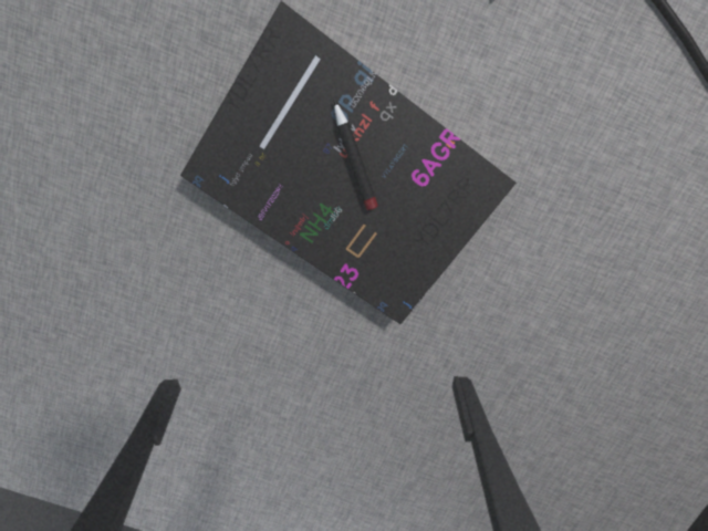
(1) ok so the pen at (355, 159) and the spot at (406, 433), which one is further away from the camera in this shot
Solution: The spot at (406, 433)
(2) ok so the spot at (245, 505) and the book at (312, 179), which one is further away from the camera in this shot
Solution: The spot at (245, 505)
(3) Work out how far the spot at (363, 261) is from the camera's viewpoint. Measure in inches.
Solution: Approx. 14.4 inches
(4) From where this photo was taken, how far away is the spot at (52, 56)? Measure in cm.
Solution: Approx. 35.2 centimeters
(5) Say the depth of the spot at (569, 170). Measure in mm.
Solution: Approx. 367 millimeters
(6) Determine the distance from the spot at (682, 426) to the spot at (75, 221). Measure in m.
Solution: Approx. 0.614 meters
